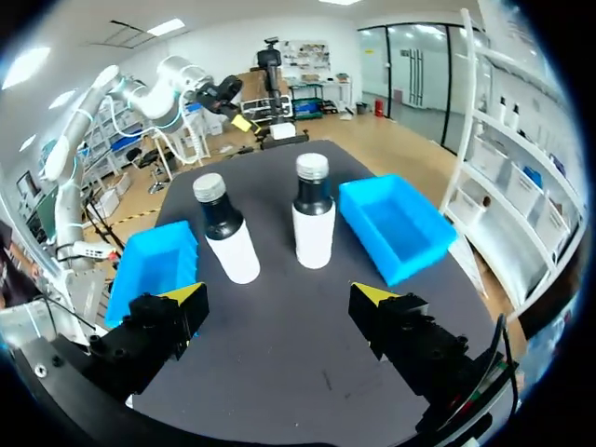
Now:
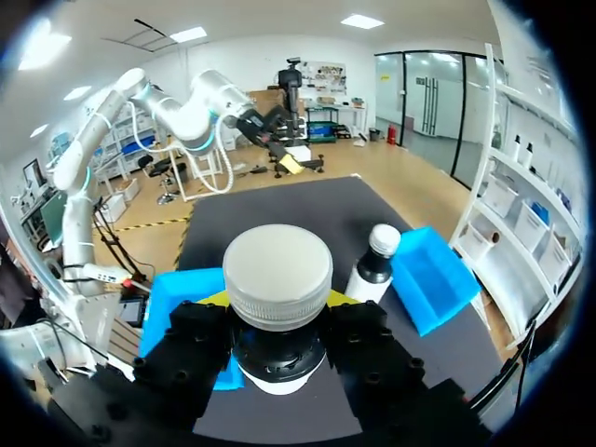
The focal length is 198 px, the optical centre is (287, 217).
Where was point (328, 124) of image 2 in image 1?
[313, 100]
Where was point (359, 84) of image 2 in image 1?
[343, 59]
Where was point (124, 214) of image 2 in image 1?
[117, 208]
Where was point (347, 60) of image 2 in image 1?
[329, 37]
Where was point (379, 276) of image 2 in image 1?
[317, 207]
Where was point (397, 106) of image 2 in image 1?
[383, 79]
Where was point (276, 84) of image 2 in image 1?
[256, 65]
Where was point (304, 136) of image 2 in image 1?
[290, 114]
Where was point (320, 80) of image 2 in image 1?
[303, 58]
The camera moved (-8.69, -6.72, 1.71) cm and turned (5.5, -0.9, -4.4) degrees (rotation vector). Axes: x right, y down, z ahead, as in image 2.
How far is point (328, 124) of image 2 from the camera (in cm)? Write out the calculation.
Same point in image 1: (313, 100)
Lens distortion: too large to triangulate
Depth ~ 385.0 cm
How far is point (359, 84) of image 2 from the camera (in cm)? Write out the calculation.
Same point in image 1: (343, 59)
Lens distortion: too large to triangulate
Depth ~ 374.8 cm
